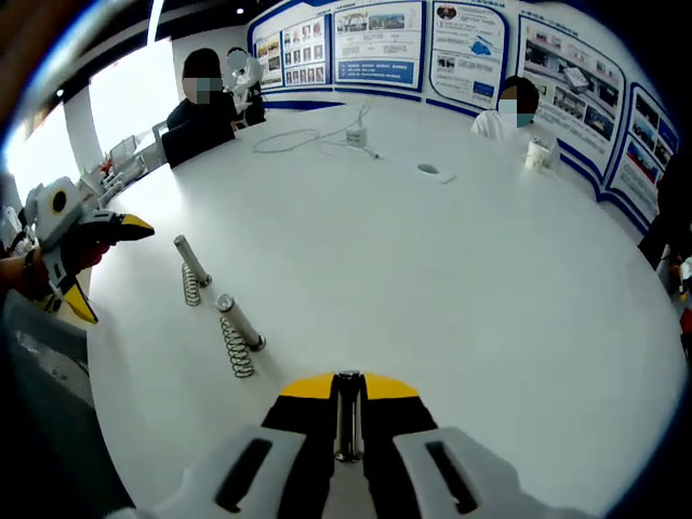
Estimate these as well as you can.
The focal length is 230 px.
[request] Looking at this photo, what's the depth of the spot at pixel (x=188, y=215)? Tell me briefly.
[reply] Roughly 0.281 meters.
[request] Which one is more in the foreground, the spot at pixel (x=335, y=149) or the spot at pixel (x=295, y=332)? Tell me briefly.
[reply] The spot at pixel (x=295, y=332), I think.
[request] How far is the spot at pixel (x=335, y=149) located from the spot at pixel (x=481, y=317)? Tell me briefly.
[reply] Roughly 0.410 meters in a straight line.
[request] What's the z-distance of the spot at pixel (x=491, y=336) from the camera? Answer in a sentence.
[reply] Its depth is about 0.160 meters.
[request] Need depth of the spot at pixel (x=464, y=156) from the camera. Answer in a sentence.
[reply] It's about 0.448 meters away.
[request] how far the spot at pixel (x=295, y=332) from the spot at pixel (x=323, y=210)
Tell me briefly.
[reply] About 0.160 meters apart.
